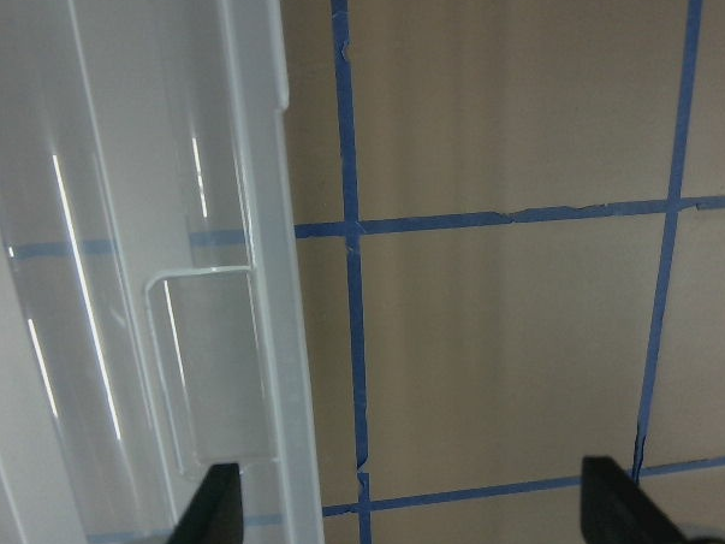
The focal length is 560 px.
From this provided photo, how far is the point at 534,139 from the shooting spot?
1.261ft

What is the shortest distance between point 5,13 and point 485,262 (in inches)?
13.47

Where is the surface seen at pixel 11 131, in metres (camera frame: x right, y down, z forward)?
(-0.217, -0.087, 0.346)

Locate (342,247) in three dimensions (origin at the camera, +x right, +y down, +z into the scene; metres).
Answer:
(-0.014, -0.017, 0.394)

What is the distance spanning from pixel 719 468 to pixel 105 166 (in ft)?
1.851

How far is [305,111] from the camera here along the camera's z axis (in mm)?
362

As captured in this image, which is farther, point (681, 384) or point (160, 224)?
point (681, 384)

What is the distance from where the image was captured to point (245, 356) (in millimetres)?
412

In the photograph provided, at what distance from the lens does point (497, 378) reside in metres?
0.443

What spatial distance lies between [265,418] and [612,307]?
283 mm

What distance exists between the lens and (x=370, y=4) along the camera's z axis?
0.345 meters

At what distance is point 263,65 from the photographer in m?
0.239

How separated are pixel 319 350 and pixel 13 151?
0.239 metres

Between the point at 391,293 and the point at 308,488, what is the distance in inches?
7.18

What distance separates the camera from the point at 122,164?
0.359 m

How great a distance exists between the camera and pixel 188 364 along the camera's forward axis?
409 millimetres

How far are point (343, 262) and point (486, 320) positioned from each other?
0.120 metres

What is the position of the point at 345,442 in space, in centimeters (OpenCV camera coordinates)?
(-1.3, 13.6, 44.6)

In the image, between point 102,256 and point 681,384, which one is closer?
point 102,256

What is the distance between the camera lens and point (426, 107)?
0.369 m

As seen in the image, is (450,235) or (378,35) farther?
(450,235)

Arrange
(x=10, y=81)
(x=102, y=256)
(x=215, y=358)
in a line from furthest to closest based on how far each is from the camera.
(x=215, y=358)
(x=102, y=256)
(x=10, y=81)

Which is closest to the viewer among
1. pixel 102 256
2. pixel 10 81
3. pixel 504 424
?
pixel 10 81
